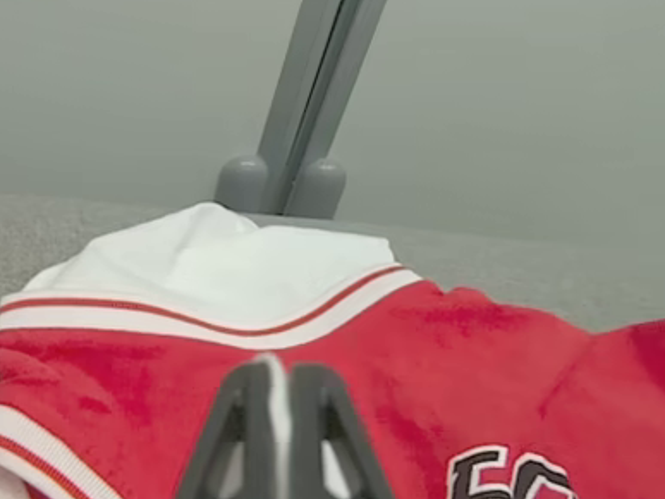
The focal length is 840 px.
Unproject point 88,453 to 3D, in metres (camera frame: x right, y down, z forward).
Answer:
(-0.068, 0.056, 0.226)

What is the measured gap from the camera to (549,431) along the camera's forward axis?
294 millimetres

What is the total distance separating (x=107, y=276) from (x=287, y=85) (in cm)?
40.3

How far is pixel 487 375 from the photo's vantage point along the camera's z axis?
29.6cm

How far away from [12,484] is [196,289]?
10.4 centimetres

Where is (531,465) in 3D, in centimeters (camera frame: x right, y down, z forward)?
(6.2, 6.8, 26.0)

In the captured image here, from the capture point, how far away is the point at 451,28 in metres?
0.684

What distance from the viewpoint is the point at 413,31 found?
2.224 feet

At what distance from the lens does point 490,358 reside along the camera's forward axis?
11.92 inches

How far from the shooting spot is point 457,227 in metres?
0.823

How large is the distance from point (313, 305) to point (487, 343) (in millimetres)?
66

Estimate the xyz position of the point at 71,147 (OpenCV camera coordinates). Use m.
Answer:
(-0.199, -0.077, 0.641)

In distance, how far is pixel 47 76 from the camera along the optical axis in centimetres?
60.1

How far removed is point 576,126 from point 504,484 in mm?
586

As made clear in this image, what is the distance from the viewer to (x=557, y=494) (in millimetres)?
265

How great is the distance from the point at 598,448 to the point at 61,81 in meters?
0.464

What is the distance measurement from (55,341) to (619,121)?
2.146 feet

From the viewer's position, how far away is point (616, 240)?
0.895m
